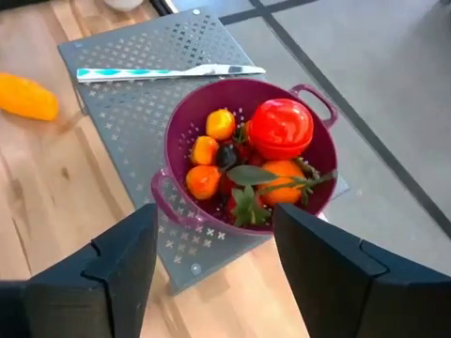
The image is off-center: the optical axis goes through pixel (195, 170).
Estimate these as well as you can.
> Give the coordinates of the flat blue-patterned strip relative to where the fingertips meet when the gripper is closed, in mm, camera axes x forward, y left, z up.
(259, 43, 133)
